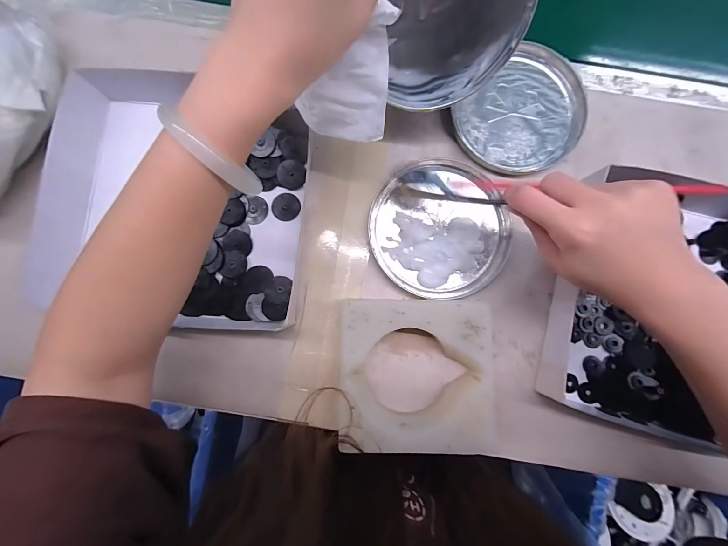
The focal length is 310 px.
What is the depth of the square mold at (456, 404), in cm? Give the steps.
Edge pixels: (340, 377), (494, 377)
Real span ~ 13.1 cm
Span in the image = 494 - 340 = 154 px
Depth = focal length * real span / span in the image = 310 * 13.1 / 154 = 26.4 cm
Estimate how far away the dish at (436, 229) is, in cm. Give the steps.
Edge pixels: (368, 231), (511, 231)
Real span ~ 13.2 cm
Span in the image = 511 - 368 = 143 px
Depth = focal length * real span / span in the image = 310 * 13.2 / 143 = 28.6 cm
